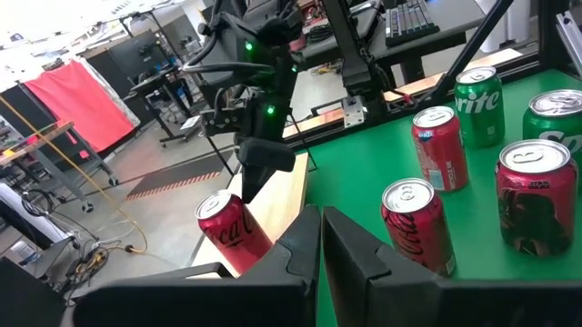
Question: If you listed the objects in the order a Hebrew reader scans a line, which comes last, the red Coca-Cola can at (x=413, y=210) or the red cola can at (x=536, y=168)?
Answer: The red Coca-Cola can

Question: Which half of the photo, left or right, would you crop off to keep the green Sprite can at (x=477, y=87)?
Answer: Left

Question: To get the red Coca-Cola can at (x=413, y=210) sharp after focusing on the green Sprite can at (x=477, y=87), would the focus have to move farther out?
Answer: No

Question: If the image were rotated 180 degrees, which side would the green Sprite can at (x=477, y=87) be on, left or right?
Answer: Left

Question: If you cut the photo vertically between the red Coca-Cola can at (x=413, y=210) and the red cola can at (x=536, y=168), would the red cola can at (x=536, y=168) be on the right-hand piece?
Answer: Yes

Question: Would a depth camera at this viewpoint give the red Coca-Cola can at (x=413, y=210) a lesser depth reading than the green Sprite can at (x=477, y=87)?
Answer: Yes

